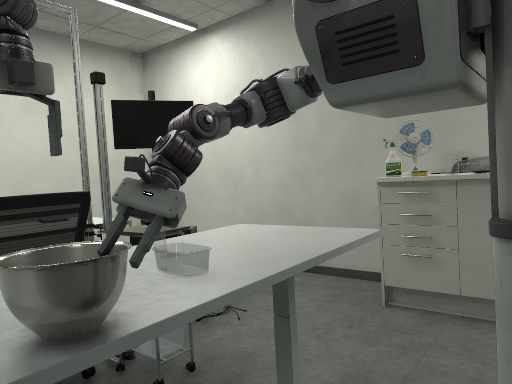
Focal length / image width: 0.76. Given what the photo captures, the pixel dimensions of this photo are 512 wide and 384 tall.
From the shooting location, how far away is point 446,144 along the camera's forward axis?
299.0cm

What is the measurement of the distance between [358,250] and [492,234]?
3228mm

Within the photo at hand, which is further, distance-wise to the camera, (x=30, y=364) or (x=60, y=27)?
(x=60, y=27)

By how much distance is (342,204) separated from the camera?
3567 millimetres

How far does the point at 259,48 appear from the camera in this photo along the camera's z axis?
13.223 ft

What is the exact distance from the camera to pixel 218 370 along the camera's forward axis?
1.997 metres

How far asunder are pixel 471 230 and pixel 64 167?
13.347 ft

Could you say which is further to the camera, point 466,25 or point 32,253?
point 32,253

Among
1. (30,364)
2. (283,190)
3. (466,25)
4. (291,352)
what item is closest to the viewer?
(466,25)

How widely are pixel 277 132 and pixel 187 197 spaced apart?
5.119 ft

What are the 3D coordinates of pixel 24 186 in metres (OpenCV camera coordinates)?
(-2.424, -0.058, 4.117)

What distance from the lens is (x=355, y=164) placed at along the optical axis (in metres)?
3.462

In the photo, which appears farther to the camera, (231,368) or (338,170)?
(338,170)

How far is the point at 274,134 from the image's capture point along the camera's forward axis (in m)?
3.987

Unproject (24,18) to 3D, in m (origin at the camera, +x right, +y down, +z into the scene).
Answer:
(-0.364, -0.273, 0.619)

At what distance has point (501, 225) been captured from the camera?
37.0 cm

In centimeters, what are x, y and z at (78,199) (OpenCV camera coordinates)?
(-76.8, 3.2, 170.2)

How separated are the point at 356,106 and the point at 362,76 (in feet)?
0.146

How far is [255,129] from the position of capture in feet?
13.570

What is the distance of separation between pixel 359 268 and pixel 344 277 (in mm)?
174

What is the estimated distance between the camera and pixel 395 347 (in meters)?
2.138

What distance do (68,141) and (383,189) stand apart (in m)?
3.541

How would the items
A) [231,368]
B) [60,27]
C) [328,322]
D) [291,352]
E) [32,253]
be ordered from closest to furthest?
[32,253], [291,352], [231,368], [328,322], [60,27]
